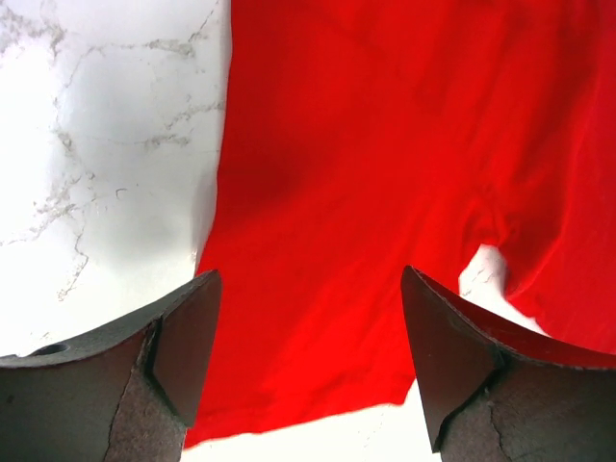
(1) Give me the depth of pixel (388, 286). [centimetres] Just the number.
Solution: 22.3
(2) From the camera, how far is pixel (583, 201) in centimetres? Just the number.
Solution: 28.6
(3) Under 12 cm from the camera, pixel (477, 429)? Write 1 for yes and 0 for no.
Solution: 1
(4) What distance is there between pixel (598, 125) and pixel (477, 429) in centimetres? Just the number.
Solution: 27.4
(5) From the camera's viewpoint, is pixel (474, 418) closer in than pixel (598, 125)? Write 1 for yes and 0 for no.
Solution: 1
(6) Figure out whether pixel (76, 356) or pixel (438, 250) is nearer the camera.
Solution: pixel (76, 356)
